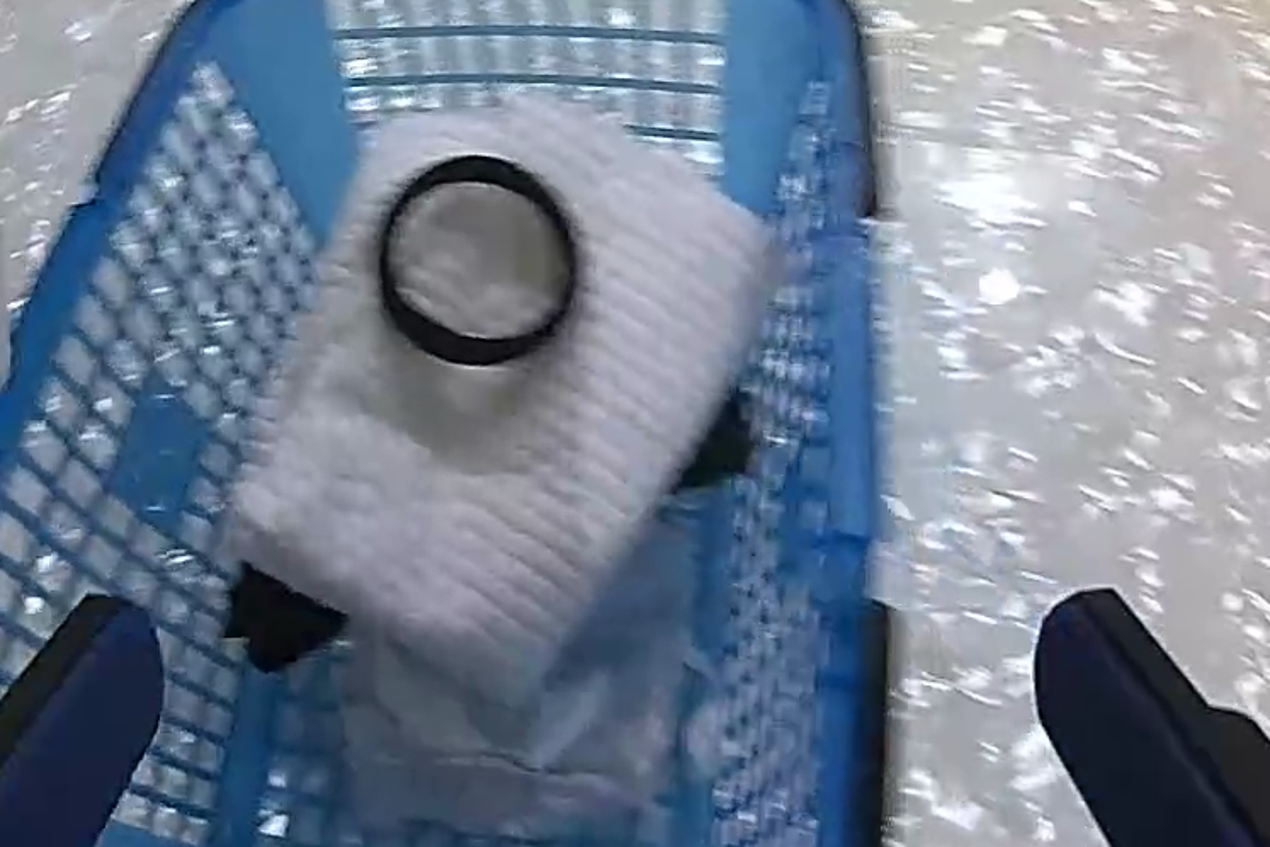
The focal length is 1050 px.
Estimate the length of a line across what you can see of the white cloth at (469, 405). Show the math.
Real span ≈ 11.5 cm
Edge pixels: (349, 620), (624, 131)
Span in pixels = √((624 - 349)² + (620 - 131)²) = 561 px
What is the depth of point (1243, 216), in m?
0.346
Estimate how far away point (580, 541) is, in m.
0.196
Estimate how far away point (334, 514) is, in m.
0.191
